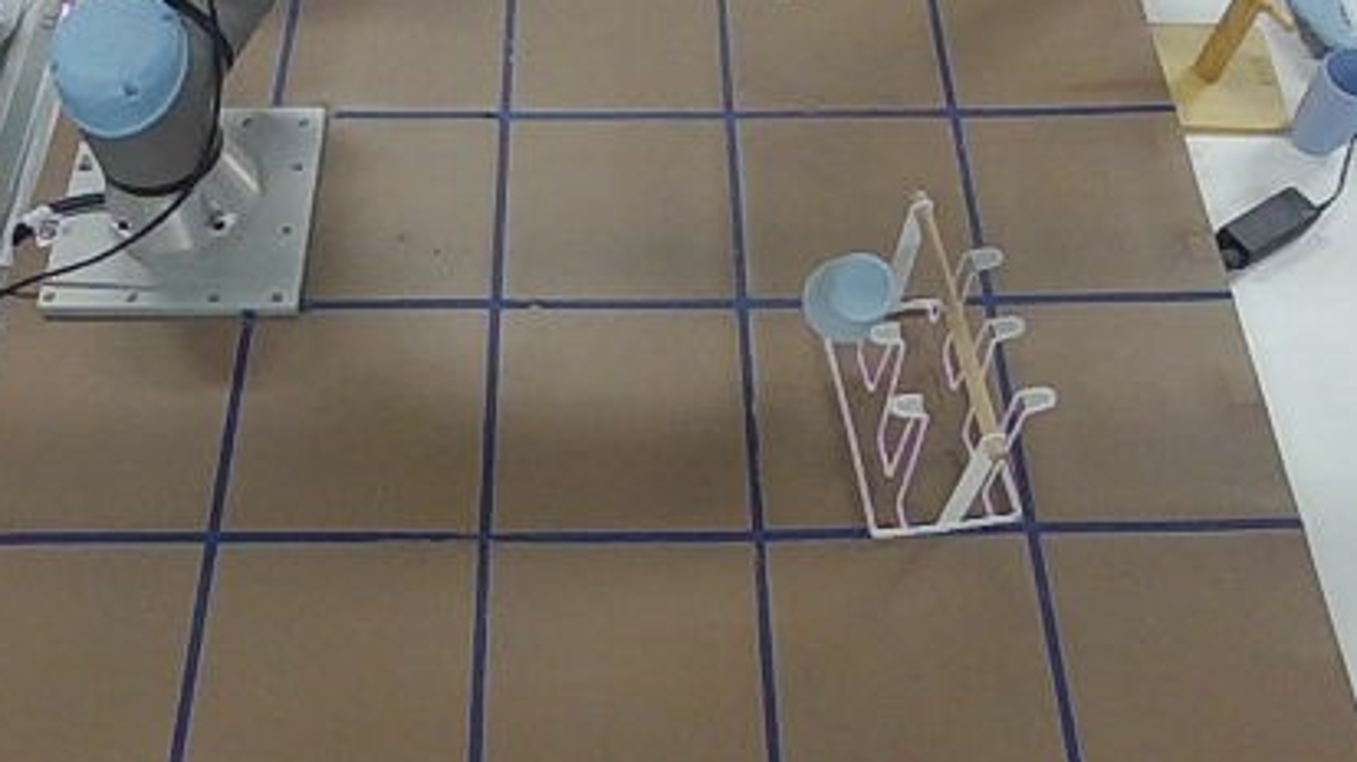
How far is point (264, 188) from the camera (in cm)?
121.1
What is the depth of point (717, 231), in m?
1.22
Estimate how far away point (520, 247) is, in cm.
121.2
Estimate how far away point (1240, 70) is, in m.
1.40
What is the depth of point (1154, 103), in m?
1.30
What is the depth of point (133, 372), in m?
1.15
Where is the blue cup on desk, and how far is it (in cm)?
(1348, 87), 129.5 cm
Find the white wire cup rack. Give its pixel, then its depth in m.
(931, 431), 1.111 m
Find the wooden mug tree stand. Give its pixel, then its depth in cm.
(1233, 67), 139.8 cm
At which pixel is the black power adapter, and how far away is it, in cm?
(1283, 215), 129.5 cm
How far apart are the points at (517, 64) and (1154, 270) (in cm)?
69.6
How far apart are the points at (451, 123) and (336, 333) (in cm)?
27.8
